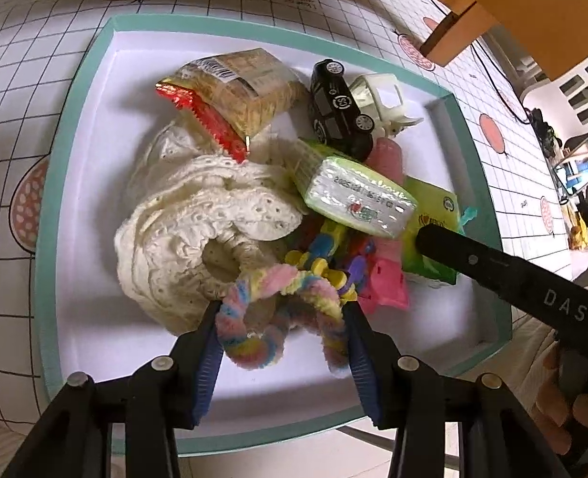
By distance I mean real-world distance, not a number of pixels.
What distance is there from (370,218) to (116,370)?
13.2 cm

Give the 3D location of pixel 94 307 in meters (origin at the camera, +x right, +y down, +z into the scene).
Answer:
(-0.092, 0.032, 0.110)

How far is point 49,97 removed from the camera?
117 mm

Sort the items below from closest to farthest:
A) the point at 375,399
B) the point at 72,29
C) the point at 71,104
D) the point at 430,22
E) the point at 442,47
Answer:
the point at 375,399, the point at 71,104, the point at 72,29, the point at 442,47, the point at 430,22

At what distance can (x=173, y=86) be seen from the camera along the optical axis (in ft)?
0.349

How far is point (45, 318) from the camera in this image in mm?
81

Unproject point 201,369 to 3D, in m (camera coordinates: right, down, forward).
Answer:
(-0.026, 0.037, 0.074)

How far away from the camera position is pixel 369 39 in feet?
0.813

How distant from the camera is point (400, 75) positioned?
205mm

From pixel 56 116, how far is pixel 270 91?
0.128 meters

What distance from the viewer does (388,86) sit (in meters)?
0.183

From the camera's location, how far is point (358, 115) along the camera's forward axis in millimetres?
156

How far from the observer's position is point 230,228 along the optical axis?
0.377ft

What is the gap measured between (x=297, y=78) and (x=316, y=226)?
0.322ft

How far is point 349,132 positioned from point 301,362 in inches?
4.96

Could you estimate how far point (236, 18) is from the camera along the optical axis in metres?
0.188

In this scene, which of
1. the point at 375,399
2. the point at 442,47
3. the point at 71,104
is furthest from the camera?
the point at 442,47

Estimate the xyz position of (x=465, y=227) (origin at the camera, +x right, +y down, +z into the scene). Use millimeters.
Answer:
(151, -9, 226)

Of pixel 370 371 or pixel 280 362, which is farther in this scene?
pixel 280 362

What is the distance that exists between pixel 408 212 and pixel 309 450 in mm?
740

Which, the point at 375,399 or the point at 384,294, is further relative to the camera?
the point at 384,294

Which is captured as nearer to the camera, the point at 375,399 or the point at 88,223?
the point at 375,399

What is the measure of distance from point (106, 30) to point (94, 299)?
154mm
